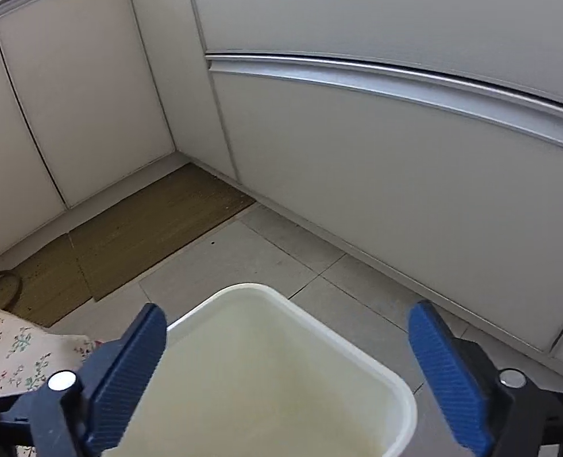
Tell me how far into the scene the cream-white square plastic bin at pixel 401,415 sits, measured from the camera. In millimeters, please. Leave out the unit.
211
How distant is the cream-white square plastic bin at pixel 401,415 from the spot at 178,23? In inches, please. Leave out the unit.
29.7
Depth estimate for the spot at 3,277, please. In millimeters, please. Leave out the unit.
818
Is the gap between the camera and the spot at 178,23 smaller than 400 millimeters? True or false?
False
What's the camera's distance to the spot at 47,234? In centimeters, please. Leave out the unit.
89.7
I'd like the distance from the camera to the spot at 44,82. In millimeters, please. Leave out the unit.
708
